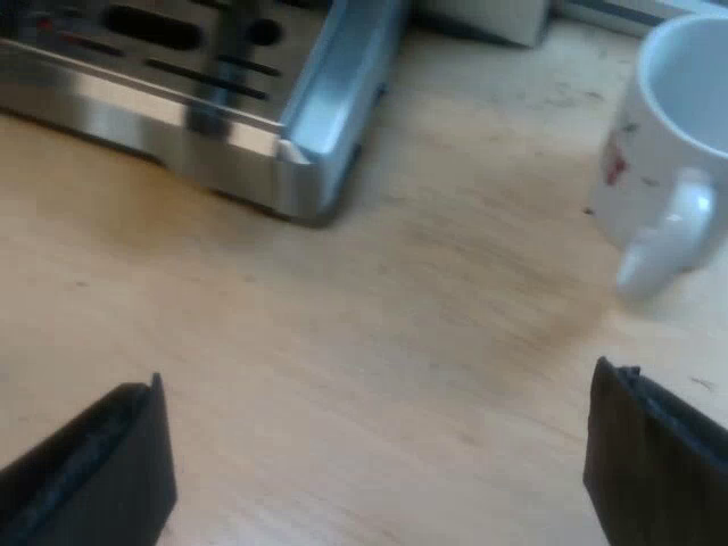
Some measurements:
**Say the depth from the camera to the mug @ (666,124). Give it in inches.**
The mug @ (666,124) sits about 10.8 inches away.

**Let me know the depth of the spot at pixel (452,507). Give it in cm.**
About 31.1 centimeters.

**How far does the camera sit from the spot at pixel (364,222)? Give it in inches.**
About 14.6 inches.

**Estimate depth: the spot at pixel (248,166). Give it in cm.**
Looks like 33.1 centimeters.

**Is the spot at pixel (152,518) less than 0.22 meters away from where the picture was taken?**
Yes

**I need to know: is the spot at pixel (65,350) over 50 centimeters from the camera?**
No

